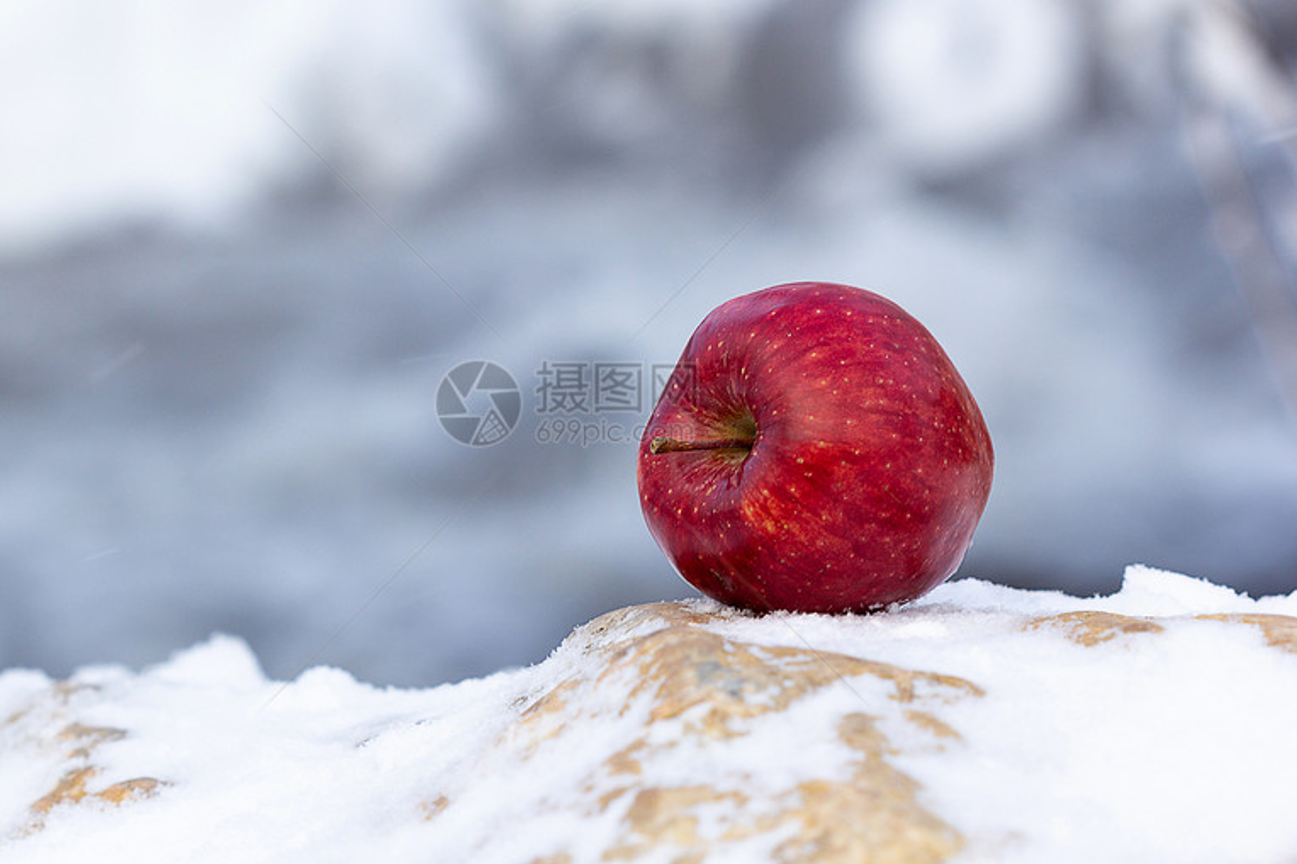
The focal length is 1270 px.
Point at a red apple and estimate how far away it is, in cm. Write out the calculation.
Location: (815, 454)
Opposite edges: (639, 447), (992, 464)
Apparent span = sqrt((992 - 639)**2 + (464 - 447)**2) = 353 px
Real span ~ 7.5 cm
Distance = focal length * real span / apparent span = 1270 * 7.5 / 353 = 27.0 cm
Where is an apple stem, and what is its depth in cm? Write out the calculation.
Location: (696, 445)
Opposite edges: (649, 445), (752, 443)
Apparent span = sqrt((752 - 649)**2 + (445 - 443)**2) = 103 px
Real span ~ 2.3 cm
Distance = focal length * real span / apparent span = 1270 * 2.3 / 103 = 28.4 cm
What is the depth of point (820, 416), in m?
0.265
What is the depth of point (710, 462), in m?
0.290
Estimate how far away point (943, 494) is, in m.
0.268
